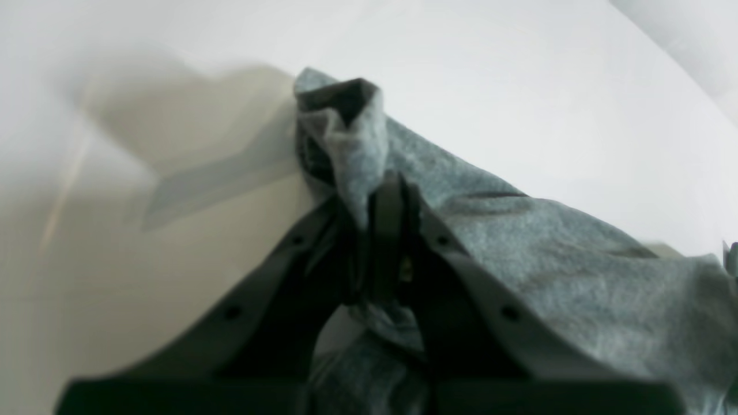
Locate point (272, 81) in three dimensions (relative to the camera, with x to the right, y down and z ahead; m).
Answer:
(-0.047, -0.060, 0.144)

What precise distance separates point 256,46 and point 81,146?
81 mm

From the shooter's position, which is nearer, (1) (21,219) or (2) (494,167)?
(1) (21,219)

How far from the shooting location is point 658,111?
303 mm

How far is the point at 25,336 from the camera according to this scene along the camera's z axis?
87mm

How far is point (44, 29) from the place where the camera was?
11.2 cm

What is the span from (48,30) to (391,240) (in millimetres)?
148

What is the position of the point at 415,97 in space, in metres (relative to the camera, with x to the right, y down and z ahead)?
(0.023, -0.065, 0.178)

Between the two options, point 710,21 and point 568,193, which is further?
point 710,21

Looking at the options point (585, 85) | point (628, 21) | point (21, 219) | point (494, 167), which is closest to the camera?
point (21, 219)

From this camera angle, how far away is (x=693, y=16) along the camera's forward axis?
351mm

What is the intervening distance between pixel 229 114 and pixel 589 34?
1.103 feet

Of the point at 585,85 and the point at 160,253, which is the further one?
the point at 585,85

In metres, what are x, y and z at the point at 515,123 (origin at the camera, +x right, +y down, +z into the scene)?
(0.093, -0.058, 0.208)

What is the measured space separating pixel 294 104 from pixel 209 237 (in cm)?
7.1

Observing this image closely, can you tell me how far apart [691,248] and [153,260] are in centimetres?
36.3

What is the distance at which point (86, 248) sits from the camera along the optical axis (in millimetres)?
99

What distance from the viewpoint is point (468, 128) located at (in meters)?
0.187

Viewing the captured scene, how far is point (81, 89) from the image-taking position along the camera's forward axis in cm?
11.1

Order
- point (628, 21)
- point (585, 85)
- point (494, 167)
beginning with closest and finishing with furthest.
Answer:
point (494, 167) → point (585, 85) → point (628, 21)

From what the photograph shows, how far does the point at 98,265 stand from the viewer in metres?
0.099

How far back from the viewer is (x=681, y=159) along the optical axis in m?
0.291

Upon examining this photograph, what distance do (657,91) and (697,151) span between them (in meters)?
0.073
